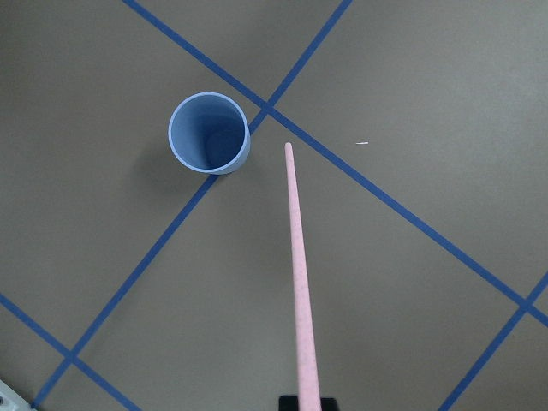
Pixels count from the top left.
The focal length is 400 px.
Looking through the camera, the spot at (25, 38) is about fifty-one centimetres away.
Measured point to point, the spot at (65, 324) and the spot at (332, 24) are fifty centimetres apart.
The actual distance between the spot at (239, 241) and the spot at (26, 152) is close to twenty-nine centimetres.
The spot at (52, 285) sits fifty centimetres from the camera.
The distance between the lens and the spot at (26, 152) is fifty centimetres.
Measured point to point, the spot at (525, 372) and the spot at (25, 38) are seventy-five centimetres apart.
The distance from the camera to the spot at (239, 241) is forty-nine centimetres.
